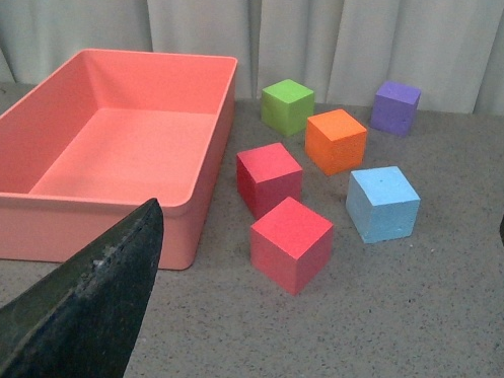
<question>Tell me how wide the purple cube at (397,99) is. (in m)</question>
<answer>0.064 m</answer>
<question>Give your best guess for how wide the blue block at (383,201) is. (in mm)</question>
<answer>87 mm</answer>
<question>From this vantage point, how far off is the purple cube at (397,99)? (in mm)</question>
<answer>628 mm</answer>
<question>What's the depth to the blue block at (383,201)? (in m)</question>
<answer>0.436 m</answer>
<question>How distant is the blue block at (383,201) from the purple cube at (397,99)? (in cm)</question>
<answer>24.0 cm</answer>
